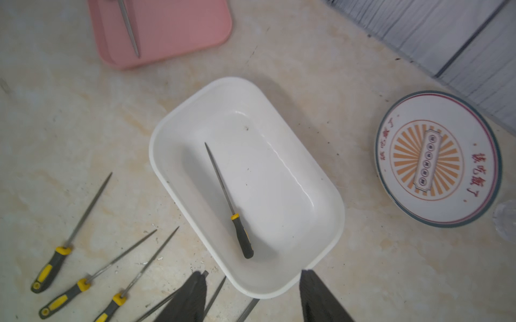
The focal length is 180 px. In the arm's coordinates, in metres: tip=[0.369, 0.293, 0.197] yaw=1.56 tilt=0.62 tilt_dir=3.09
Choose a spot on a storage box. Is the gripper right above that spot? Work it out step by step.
Storage box: at (268, 178)
Spot straight below the gripper: (252, 223)
Error right in the image ≈ 0.024 m
Error up in the image ≈ 0.062 m
Image right, in the arm's axes = (cos(yaw), sin(yaw)) = (cos(1.56), sin(1.56)) = (0.011, 1.000)
Image up, in the arm's axes = (-sin(yaw), cos(yaw)) = (-1.000, 0.011)
Move = error right × image right + error up × image up = 0.024 × (0.011, 1.000) + 0.062 × (-1.000, 0.011) = (-0.062, 0.025) m
Goal = tip + move = (0.369, 0.293) + (-0.062, 0.025) = (0.307, 0.318) m
Distance to move = √((-0.062)² + 0.025²) = 0.067 m
Lined up (within 0.02 m)? 0.067 ≥ 0.02, so no
